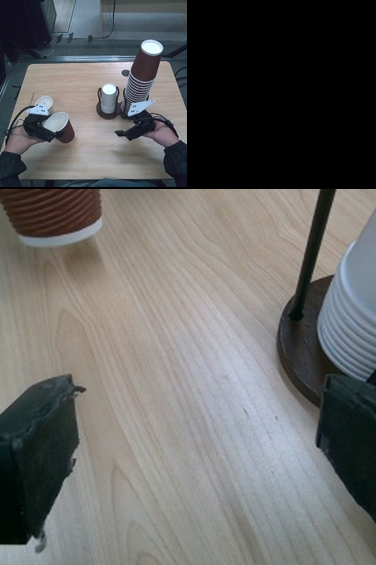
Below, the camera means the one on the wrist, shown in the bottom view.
The point at (202, 344) appears at a camera distance of 22.3 centimetres.
Along the camera's viewing axis, the point at (279, 302) is 23.7 centimetres out.
Measured point to point, the point at (90, 542) and the point at (143, 218) are 25.5 centimetres apart.
